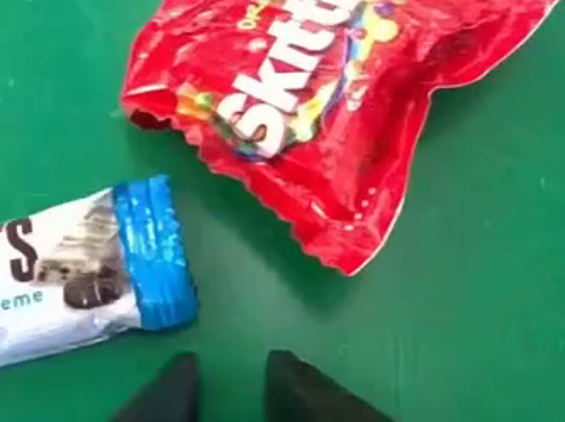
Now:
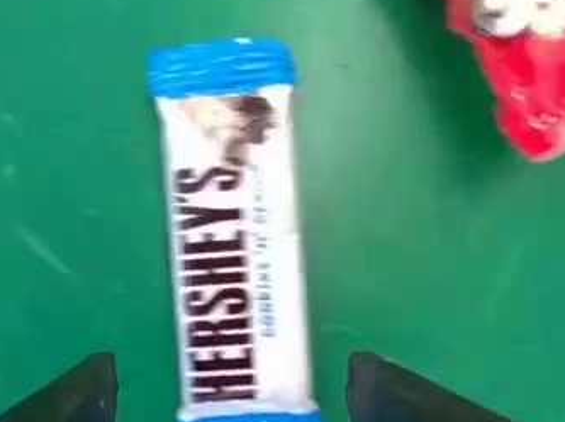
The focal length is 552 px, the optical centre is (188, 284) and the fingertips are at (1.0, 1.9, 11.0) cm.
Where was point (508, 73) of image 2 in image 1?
[290, 193]
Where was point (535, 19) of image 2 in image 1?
[292, 130]
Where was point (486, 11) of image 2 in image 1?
[243, 138]
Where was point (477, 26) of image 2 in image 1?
[243, 153]
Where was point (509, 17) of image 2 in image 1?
[269, 137]
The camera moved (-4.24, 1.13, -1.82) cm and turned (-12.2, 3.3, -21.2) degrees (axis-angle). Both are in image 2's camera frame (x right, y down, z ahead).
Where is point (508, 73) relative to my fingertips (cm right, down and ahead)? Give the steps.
Same point in image 1: (290, 193)
Lens distortion: small
Corrected for the turn = (290, 193) rotated by (12.2, -3.3, 21.2) degrees = (312, 111)
Disparity in x = 312 - 508 = -196 px
Pixels from centre = 312 - 188 = 124 px
Depth = (focal length * move right - pixels from centre * move ahead) / disparity = (552 * (-4.24) - 124 * (-1.82)) / (-196) = (-2340.48 - (-225.68)) / (-196) = -2114.8 / (-196) = 10.8 cm
Right of the camera = (x - centre x) * depth / focal length = (508 - 188) * 10.8 / 552 = 6.3 cm
Down from the camera = (y - centre y) * depth / focal length = (73 - 284) * 10.8 / 552 = -4.1 cm
From the fingertips = (right, down, depth) - fingertips = (6.3, -4.1, 10.8) - (1.0, 1.9, 11.0) = (5.3, -6.0, -0.2) cm
Between the fingers? no
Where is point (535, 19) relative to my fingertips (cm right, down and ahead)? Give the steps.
Same point in image 1: (292, 130)
Lens distortion: small
Corrected for the turn = (292, 130) rotated by (12.2, -3.3, 21.2) degrees = (341, 46)
Disparity in x = 341 - 535 = -194 px
Pixels from centre = 341 - 188 = 153 px
Depth = (focal length * move right - pixels from centre * move ahead) / disparity = (552 * (-4.24) - 153 * (-1.82)) / (-194) = (-2340.48 - (-278.46)) / (-194) = -2062.02 / (-194) = 10.6 cm
Right of the camera: about 6.8 cm
Down from the camera: about -5.2 cm
From the fingertips = (right, down, depth) - fingertips = (6.8, -5.2, 10.6) - (1.0, 1.9, 11.0) = (5.8, -7.1, -0.4) cm
Between the fingers? no
